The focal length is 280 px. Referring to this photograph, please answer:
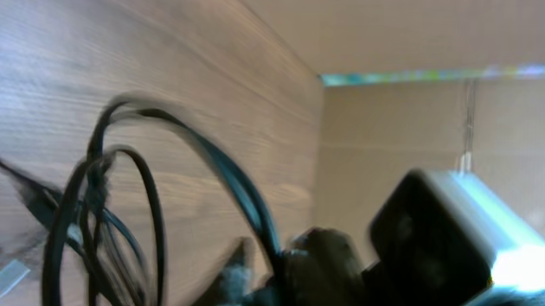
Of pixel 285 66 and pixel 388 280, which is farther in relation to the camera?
pixel 285 66

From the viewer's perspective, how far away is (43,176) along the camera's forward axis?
1.023ft

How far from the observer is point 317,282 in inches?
2.53

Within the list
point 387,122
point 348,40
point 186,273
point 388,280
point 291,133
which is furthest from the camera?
point 387,122

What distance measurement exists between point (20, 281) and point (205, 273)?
0.298 m

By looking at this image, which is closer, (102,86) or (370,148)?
(102,86)

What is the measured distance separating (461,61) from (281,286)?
87.7 centimetres

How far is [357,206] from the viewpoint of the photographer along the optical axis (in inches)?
35.27

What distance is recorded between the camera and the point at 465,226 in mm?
83

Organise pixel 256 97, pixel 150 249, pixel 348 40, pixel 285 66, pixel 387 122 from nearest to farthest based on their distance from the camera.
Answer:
pixel 150 249 → pixel 256 97 → pixel 348 40 → pixel 285 66 → pixel 387 122

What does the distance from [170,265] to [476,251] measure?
483 mm

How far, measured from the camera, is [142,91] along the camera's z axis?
16.03 inches

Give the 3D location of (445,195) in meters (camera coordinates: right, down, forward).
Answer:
(0.057, 0.014, 0.092)

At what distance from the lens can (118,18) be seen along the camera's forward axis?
0.371 m

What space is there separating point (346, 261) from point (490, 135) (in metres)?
0.832

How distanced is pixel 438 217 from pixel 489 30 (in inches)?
28.23

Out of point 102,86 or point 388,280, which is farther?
point 102,86

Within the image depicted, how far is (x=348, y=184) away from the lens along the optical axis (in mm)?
921

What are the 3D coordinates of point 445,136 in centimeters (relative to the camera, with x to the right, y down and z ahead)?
(49.7, -4.9, 80.0)

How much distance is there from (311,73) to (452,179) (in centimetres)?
85.8

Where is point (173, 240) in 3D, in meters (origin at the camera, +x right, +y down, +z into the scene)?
(-0.167, 0.148, 0.474)

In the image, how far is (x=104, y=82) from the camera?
14.23 inches

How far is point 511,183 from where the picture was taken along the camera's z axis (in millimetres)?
710
